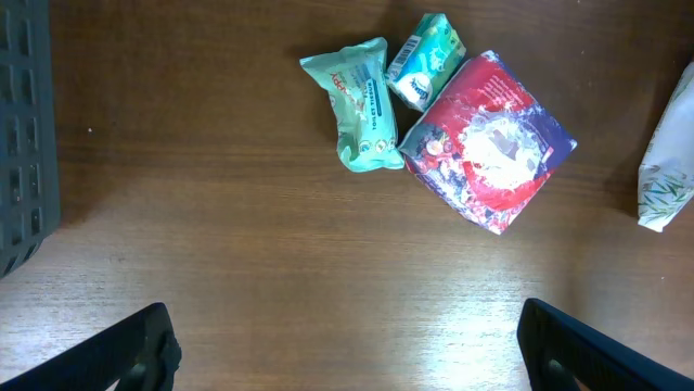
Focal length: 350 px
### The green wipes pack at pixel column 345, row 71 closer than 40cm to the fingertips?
yes

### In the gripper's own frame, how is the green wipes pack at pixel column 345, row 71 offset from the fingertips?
0.2cm to the left, 3.5cm up, 25.8cm forward

